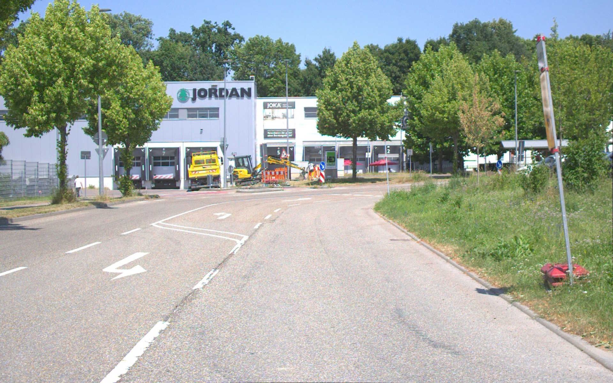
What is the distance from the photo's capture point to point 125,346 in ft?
30.8

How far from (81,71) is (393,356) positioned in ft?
104

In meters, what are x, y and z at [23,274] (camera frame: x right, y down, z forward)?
(-4.08, 1.24, 15.89)

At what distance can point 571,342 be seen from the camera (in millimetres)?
9829

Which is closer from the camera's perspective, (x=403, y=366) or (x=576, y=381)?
(x=576, y=381)

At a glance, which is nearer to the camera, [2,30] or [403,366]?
[403,366]

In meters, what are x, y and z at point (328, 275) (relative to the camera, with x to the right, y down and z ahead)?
(0.35, 1.27, 15.91)

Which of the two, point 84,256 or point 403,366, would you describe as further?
point 84,256

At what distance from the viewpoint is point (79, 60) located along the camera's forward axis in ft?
129

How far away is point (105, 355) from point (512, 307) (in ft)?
17.2

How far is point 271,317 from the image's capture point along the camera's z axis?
36.6ft

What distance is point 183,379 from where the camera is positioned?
800 centimetres

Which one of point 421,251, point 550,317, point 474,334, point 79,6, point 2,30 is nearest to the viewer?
point 474,334

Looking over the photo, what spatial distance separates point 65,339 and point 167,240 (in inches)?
550

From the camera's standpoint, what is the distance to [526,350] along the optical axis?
929 centimetres

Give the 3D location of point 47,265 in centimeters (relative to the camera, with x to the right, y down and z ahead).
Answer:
(-402, 121, 1714)

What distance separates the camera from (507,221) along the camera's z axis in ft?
83.2

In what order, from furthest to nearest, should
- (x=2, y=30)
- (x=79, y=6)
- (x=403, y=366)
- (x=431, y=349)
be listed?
(x=79, y=6)
(x=2, y=30)
(x=431, y=349)
(x=403, y=366)

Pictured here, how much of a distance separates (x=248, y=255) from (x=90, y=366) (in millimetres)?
11023

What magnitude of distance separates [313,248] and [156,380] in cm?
1331

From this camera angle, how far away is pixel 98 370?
8.25 metres

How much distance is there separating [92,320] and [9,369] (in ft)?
8.28

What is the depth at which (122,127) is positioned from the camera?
175 ft
